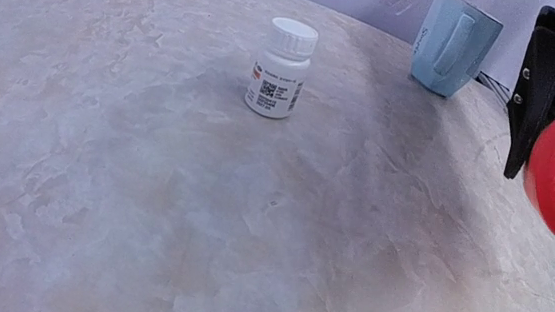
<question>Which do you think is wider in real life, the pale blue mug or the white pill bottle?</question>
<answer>The pale blue mug</answer>
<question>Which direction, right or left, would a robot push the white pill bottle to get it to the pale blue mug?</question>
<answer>Right</answer>
